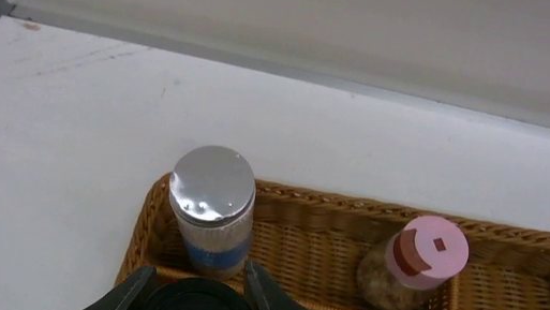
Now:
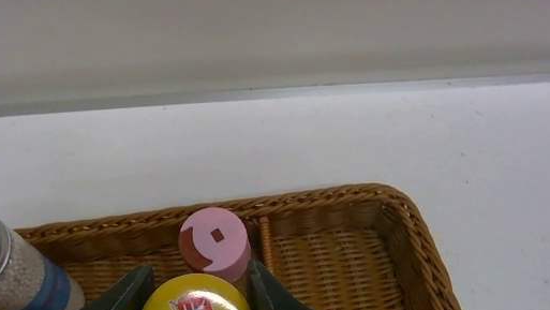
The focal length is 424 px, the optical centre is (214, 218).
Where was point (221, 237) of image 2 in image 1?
[442, 247]
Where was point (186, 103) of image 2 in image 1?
[373, 97]
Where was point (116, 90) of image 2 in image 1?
[305, 63]
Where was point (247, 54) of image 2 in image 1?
[456, 68]
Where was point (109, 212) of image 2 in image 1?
[281, 180]
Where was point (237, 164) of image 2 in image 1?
[415, 173]
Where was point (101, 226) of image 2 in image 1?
[293, 195]
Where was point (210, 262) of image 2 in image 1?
[429, 267]
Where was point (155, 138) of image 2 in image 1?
[338, 123]
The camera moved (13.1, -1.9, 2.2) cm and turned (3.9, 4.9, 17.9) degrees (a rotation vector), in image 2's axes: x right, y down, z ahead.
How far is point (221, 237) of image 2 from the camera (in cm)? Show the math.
In image 1: (442, 247)
Lens distortion: small
Without the rotation = (442, 247) rotated by (-3.9, -4.9, -17.9) degrees = (400, 211)
Parallax in x = 400 - 221 = 179 px
Pixels from centre = 400 - 214 = 186 px
Depth = (focal length * move right - pixels from centre * move ahead) / parallax = (424 * 13.1 - 186 * 2.2) / 179 = (5554.4 - 409.2) / 179 = 5145.2 / 179 = 28.7 cm
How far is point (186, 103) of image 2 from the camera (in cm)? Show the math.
In image 1: (373, 97)
Lens distortion: small
Without the rotation = (373, 97) rotated by (-3.9, -4.9, -17.9) degrees = (293, 94)
Parallax in x = 293 - 186 = 107 px
Pixels from centre = 293 - 214 = 79 px
Depth = (focal length * move right - pixels from centre * move ahead) / parallax = (424 * 13.1 - 79 * 2.2) / 107 = (5554.4 - 173.8) / 107 = 5380.6 / 107 = 50.3 cm
